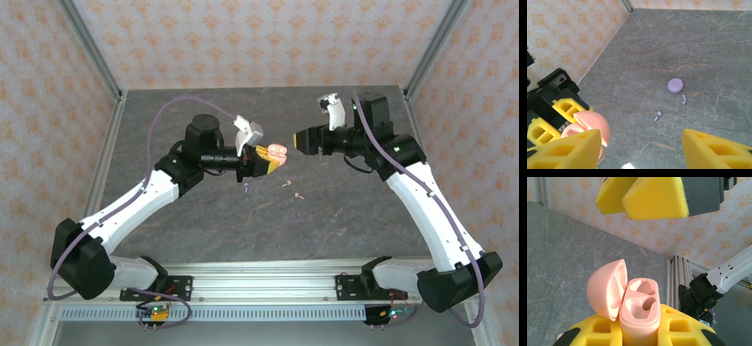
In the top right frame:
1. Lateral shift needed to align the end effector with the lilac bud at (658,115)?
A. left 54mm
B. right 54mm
B.
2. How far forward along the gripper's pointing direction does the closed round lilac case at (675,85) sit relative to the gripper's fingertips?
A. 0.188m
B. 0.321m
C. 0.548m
B.
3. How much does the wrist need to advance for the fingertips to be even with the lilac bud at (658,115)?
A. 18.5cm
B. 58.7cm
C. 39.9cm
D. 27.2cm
D.
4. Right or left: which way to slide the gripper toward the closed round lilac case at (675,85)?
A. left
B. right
B.
